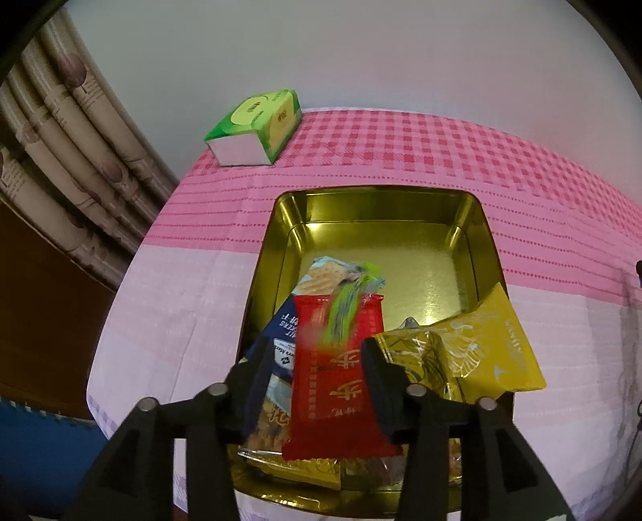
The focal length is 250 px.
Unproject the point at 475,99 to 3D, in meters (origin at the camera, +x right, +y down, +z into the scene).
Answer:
(0.249, -0.277, 0.249)

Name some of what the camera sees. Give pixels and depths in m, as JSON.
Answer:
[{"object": "pink tablecloth", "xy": [401, 152], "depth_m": 0.273}, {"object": "yellow packet", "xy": [477, 348], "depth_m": 0.101}, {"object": "green snack packet", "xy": [344, 304], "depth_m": 0.158}, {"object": "green tissue box", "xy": [257, 126], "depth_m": 0.262}, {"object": "gold tin", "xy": [484, 237], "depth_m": 0.158}, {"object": "pale biscuit packet", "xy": [323, 275], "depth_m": 0.192}]

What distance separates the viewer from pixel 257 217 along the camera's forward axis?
266 millimetres

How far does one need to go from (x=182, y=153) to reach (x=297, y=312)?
0.670 m

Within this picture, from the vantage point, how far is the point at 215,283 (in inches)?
9.35

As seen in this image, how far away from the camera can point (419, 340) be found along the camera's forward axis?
0.118 m

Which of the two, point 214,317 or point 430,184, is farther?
point 430,184

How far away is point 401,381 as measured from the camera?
0.265 feet

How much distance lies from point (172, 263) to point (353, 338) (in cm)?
24.1

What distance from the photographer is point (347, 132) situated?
0.316 meters

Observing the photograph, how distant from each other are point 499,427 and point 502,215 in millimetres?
242

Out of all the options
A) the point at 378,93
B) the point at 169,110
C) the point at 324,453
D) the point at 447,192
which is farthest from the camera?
the point at 169,110

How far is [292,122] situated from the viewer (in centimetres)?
32.6

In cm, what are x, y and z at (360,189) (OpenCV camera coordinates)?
(3.7, -7.2, 19.4)

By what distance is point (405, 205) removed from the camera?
0.664 ft

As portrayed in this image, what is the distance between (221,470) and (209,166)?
1.349ft

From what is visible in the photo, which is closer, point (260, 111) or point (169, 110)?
point (260, 111)

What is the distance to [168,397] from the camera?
190 millimetres
